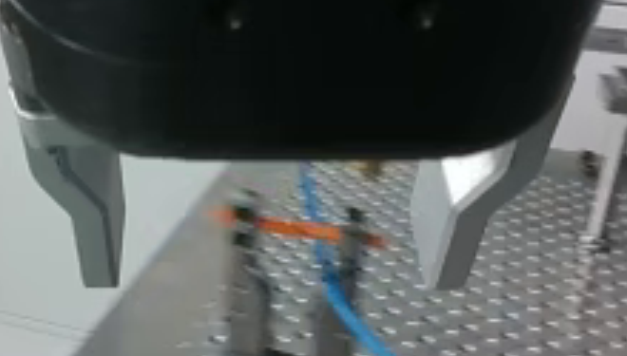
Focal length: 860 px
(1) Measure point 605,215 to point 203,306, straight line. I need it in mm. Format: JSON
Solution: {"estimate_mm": 265}
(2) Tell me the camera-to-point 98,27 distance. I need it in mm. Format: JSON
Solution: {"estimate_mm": 80}
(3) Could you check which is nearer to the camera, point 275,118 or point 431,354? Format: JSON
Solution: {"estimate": "point 275,118"}
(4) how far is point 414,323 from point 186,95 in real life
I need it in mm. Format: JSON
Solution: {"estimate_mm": 397}
